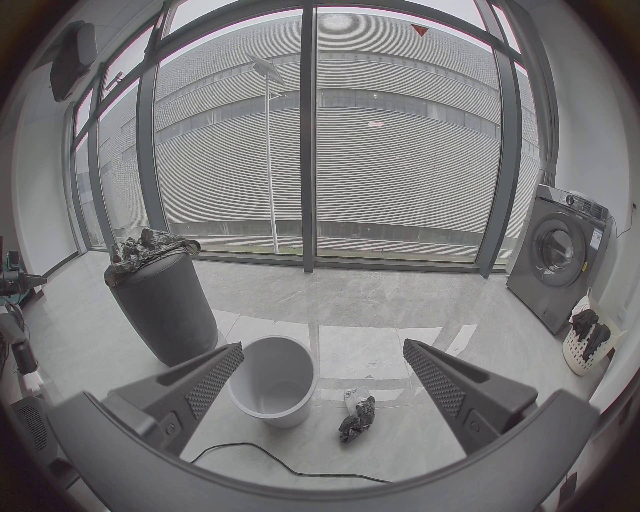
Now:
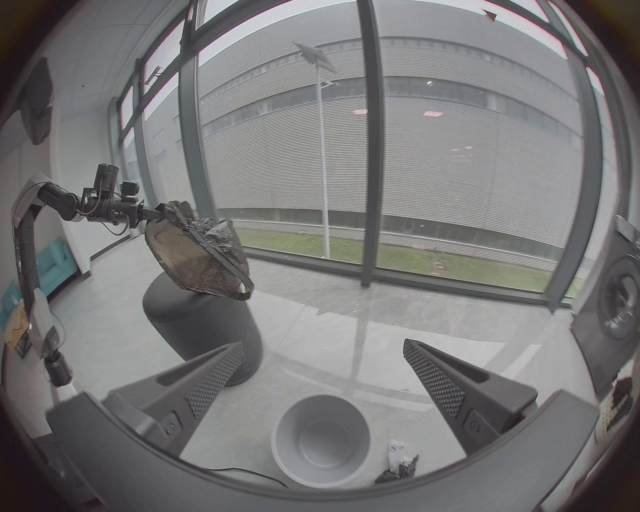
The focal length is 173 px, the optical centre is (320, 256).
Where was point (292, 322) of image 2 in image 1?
[243, 307]
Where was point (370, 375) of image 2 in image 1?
[317, 339]
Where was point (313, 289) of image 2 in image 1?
[262, 279]
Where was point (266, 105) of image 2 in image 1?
[215, 115]
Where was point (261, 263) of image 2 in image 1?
[211, 264]
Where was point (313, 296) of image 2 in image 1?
[261, 285]
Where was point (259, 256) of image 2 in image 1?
[210, 258]
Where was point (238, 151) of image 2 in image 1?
[189, 158]
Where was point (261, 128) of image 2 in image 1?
[211, 137]
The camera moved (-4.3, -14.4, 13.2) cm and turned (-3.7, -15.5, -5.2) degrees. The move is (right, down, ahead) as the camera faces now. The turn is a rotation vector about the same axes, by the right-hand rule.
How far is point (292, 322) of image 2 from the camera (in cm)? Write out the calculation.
In image 1: (243, 307)
Lens distortion: small
Corrected for the turn = (243, 307) rotated by (3.7, 15.5, 5.2) degrees = (292, 287)
Disparity in y = 287 - 322 = -35 px
Pixels from centre = 287 - 256 = 31 px
Depth = (focal length * move down - pixels from centre * move ahead) / disparity = (173 * (-14.4) - 31 * 13.2) / (-35) = (-2491.2 - 409.2) / (-35) = -2900.4 / (-35) = 82.9 cm
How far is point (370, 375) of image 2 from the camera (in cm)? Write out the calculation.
In image 1: (317, 339)
Lens distortion: too large to triangulate
Depth by eye ≈ 57.5 cm
